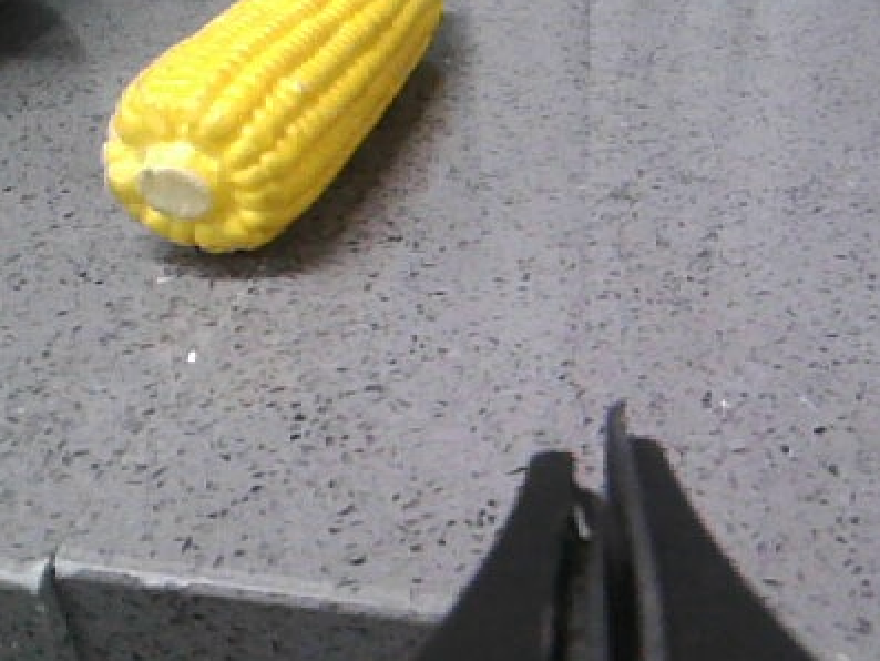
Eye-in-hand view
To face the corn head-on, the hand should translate 3.0 inches left and 0.4 inches up.
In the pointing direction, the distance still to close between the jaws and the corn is 6.2 inches.
